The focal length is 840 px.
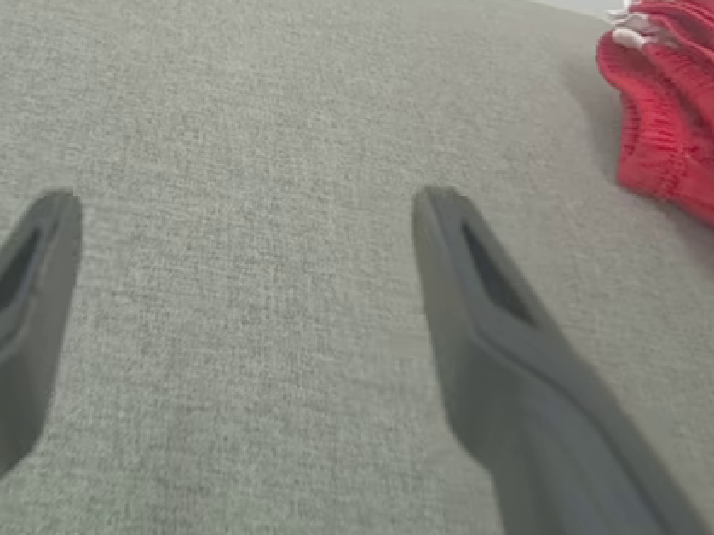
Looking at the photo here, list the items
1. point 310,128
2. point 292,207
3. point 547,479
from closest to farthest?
1. point 547,479
2. point 292,207
3. point 310,128

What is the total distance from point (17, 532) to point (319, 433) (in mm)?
73

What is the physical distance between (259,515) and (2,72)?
0.530 ft

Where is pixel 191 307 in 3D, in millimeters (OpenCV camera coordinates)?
(-43, 10, 213)

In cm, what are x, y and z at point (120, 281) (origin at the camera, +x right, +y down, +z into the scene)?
(-6.2, 0.4, 21.1)

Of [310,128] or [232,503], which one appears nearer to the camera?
[232,503]

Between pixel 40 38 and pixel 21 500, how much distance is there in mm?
168

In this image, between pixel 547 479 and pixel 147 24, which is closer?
pixel 547 479

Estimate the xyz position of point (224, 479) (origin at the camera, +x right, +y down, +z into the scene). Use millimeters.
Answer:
(-30, 48, 188)

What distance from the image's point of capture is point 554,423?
0.255ft

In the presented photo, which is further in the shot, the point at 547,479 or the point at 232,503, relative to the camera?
the point at 232,503

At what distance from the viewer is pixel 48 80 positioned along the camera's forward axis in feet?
0.833

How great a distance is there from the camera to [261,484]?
0.191 meters

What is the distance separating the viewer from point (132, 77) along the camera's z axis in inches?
10.65

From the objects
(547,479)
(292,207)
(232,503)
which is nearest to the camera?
(547,479)

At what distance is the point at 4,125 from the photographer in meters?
0.232

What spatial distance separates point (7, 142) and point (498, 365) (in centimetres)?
19.0

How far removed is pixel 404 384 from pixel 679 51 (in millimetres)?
196

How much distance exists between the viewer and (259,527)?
0.607 ft

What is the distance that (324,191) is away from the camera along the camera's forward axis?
0.263m

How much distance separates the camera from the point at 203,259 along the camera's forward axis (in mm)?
225

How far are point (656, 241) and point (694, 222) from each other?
28 mm

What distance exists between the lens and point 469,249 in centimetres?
10.0
